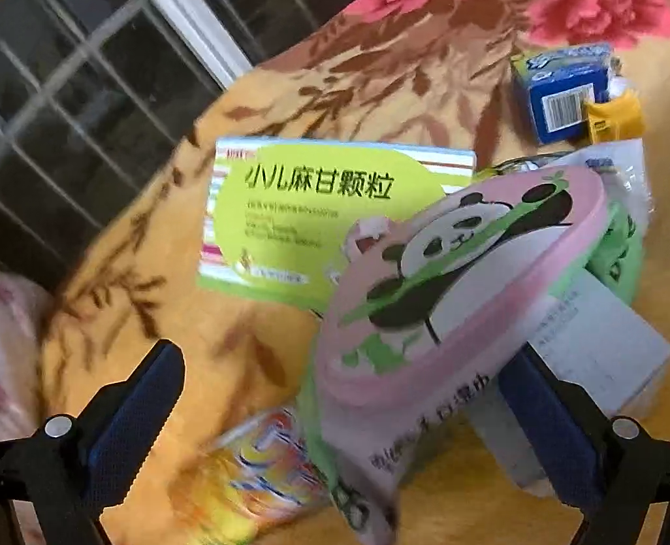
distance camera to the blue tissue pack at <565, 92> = 0.206 meters.
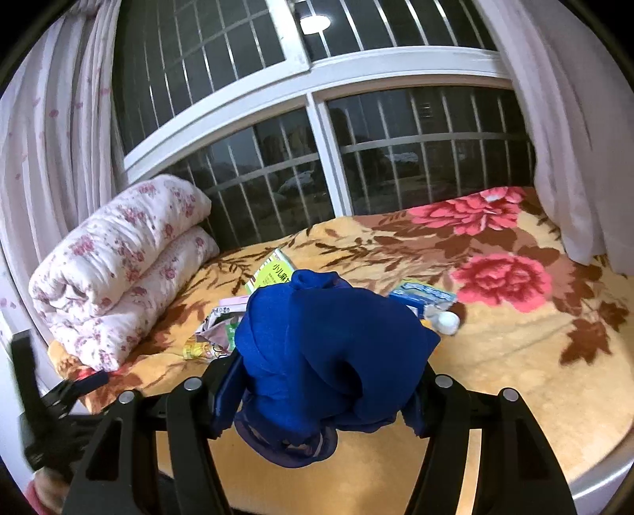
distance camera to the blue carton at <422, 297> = 0.298 meters.
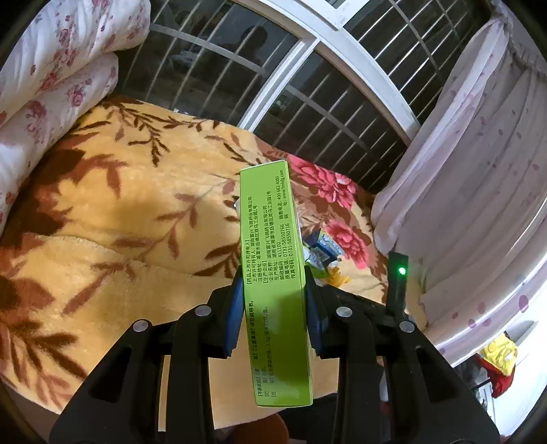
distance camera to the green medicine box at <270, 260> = 0.108 meters.
